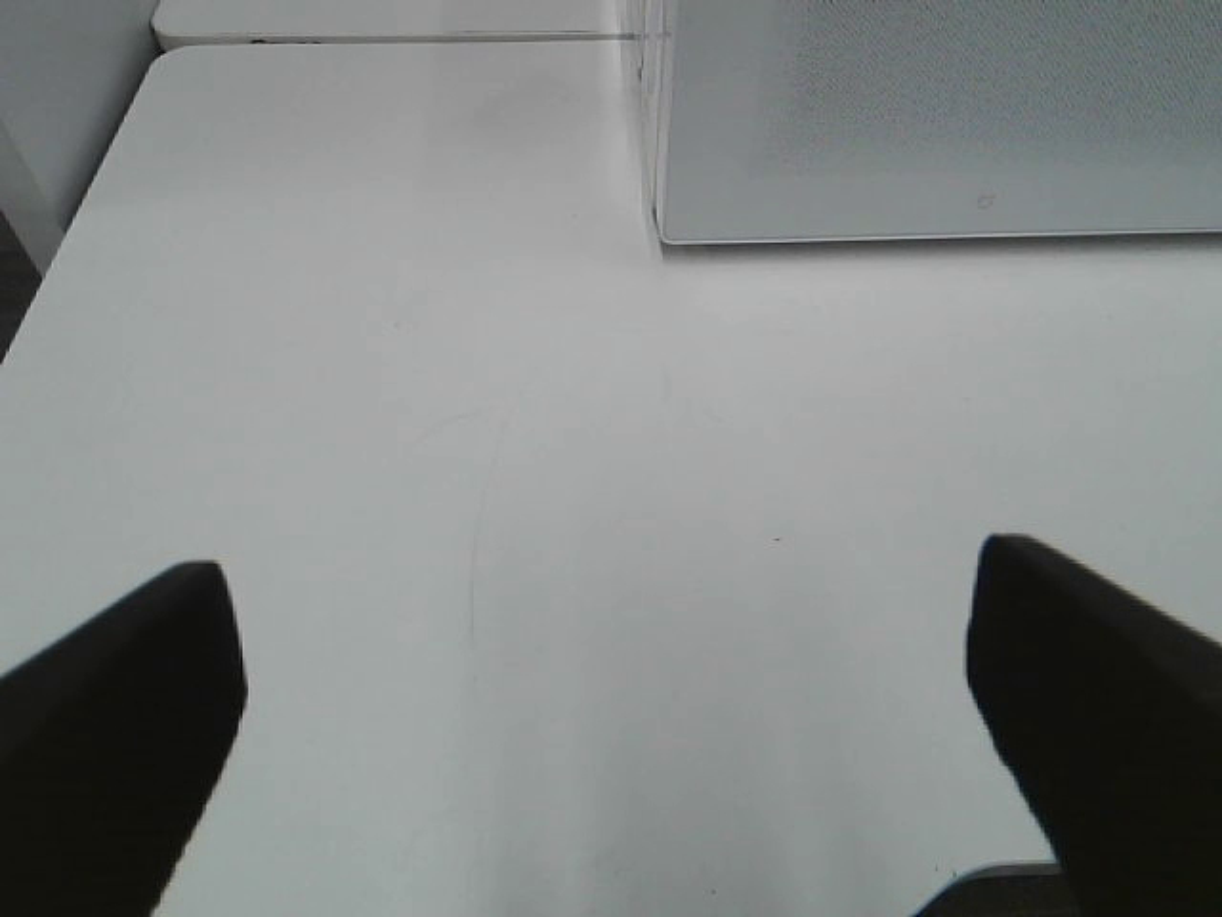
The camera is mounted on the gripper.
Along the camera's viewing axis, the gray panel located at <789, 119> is 46.9 cm out.
